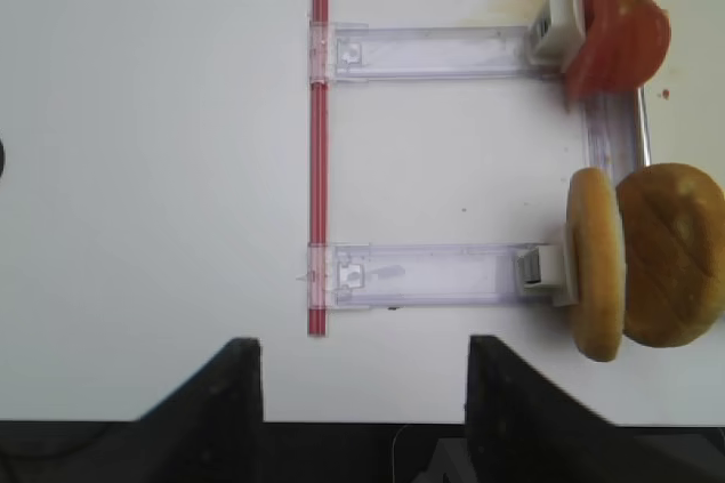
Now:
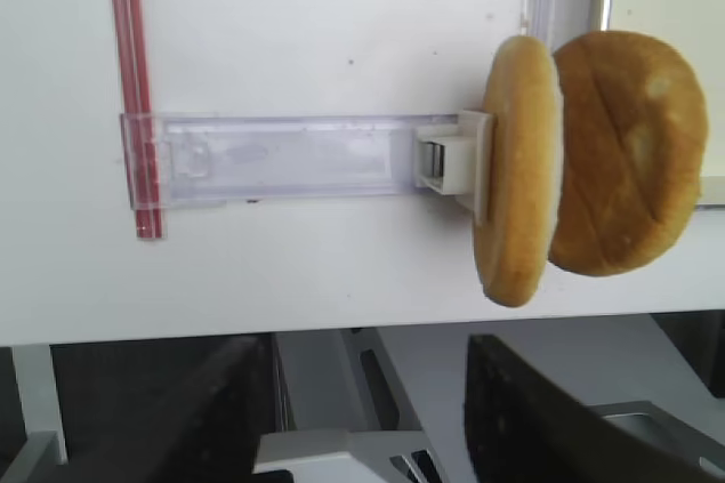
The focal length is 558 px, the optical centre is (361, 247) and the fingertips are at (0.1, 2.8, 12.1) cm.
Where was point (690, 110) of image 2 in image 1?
[712, 196]
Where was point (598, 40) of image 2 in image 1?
[641, 172]
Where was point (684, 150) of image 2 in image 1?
[713, 220]
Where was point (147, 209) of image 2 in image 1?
[317, 309]
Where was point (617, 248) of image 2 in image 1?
[686, 307]
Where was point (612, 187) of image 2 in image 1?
[672, 263]
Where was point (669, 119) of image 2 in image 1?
[697, 203]
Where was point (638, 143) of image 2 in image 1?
[682, 225]
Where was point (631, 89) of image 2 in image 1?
[669, 194]
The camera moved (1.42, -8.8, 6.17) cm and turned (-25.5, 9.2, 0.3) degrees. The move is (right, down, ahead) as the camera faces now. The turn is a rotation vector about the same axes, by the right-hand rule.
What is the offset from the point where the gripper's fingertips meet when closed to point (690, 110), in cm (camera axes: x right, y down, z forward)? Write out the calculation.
In image 1: (712, 196)
Lens distortion: small
Corrected for the turn = (712, 196) rotated by (25.5, -9.2, -0.3) degrees = (637, -69)
Parallax in y = -69 - 110 = -179 px
Pixels from centre = -69 - 247 = -316 px
Depth = (focal length · move down - pixels from centre · move ahead) / parallax = (558 · (-8.8) - (-316) · 6.17) / (-179) = (-4910.4 - (-1949.72)) / (-179) = -2960.68 / (-179) = 16.5 cm
Right of the camera = (x - centre x) · depth / focal length = (690 - 361) · 16.5 / 558 = 9.7 cm
Down from the camera = (y - centre y) · depth / focal length = (110 - 247) · 16.5 / 558 = -4.1 cm
From the fingertips = (right, down, depth) - fingertips = (9.7, -4.1, 16.5) - (0.1, 2.8, 12.1) = (9.6, -6.9, 4.4) cm
Is that point where the fingertips would close? no
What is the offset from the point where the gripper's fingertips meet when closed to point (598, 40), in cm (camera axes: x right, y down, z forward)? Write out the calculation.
In image 1: (641, 172)
Lens distortion: small
Corrected for the turn = (641, 172) rotated by (25.5, -9.2, -0.3) degrees = (572, -103)
Parallax in y = -103 - 40 = -143 px
Pixels from centre = -103 - 247 = -350 px
Depth = (focal length · move down - pixels from centre · move ahead) / parallax = (558 · (-8.8) - (-350) · 6.17) / (-143) = (-4910.4 - (-2159.5)) / (-143) = -2750.9 / (-143) = 19.2 cm
Right of the camera = (x - centre x) · depth / focal length = (598 - 361) · 19.2 / 558 = 8.2 cm
Down from the camera = (y - centre y) · depth / focal length = (40 - 247) · 19.2 / 558 = -7.1 cm
From the fingertips = (right, down, depth) - fingertips = (8.2, -7.1, 19.2) - (0.1, 2.8, 12.1) = (8.1, -9.9, 7.1) cm
Is that point where the fingertips would close? no
